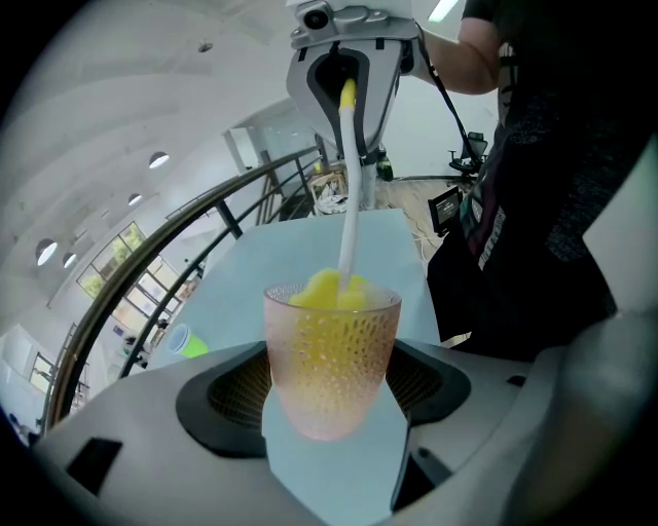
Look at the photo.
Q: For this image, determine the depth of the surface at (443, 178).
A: 299.1 centimetres.
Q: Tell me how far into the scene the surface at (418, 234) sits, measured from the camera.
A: 171.4 centimetres.
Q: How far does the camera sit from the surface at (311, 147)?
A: 229.6 centimetres.
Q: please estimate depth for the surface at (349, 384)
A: 6.1 centimetres.
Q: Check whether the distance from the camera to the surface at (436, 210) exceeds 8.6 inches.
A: Yes.
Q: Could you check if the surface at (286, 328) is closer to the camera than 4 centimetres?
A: No.
